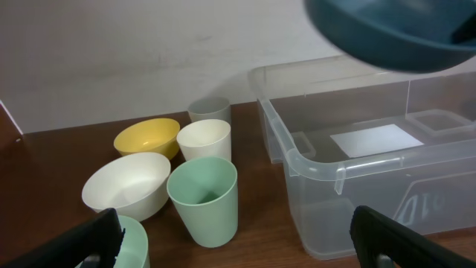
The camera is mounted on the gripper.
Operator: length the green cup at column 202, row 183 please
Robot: Around 97mm.
